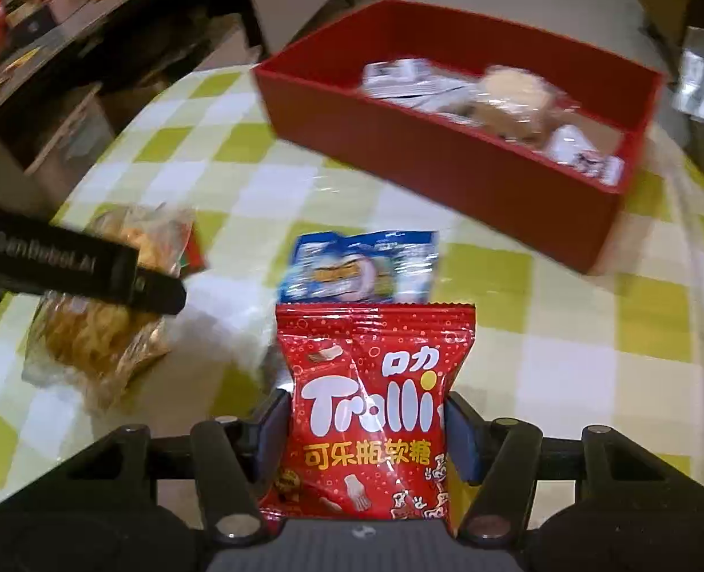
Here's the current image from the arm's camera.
Between the red Trolli gummy bag at pixel (x=370, y=411) and the green-and-white checked cloth at pixel (x=617, y=349), the one more in the foreground is the red Trolli gummy bag.
Looking at the red box at pixel (x=432, y=155) and the spot at (x=338, y=462), what sits nearer the lens is the spot at (x=338, y=462).
Relative to the camera, the spot at (x=612, y=400) sits at a depth of 19.1 cm.
The distance from the camera to the blue snack packet at pixel (x=359, y=269) comes out to 24.7 cm.
The camera sees the spot at (x=41, y=39) at a depth of 45.8 cm.
The distance separating the red box at pixel (x=432, y=155) and the blue snack packet at pixel (x=359, y=269) is roughly 8.4 cm.
